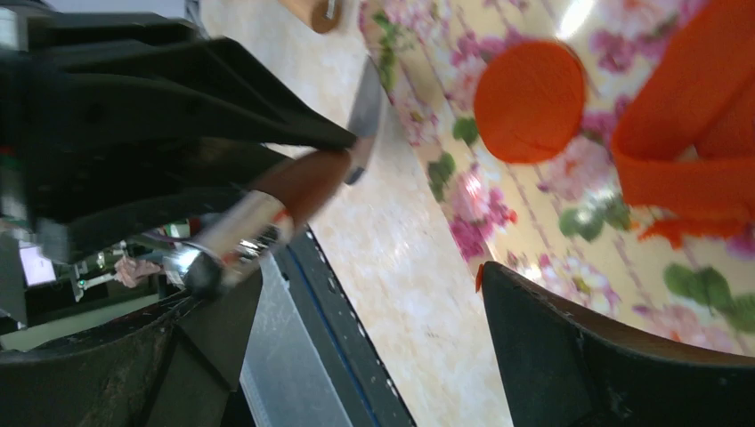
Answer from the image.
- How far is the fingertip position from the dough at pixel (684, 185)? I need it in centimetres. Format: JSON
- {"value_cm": 12.4}
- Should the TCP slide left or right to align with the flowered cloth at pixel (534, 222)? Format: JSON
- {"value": "right"}
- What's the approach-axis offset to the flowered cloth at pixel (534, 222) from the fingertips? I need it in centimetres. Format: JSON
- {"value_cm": 5.5}
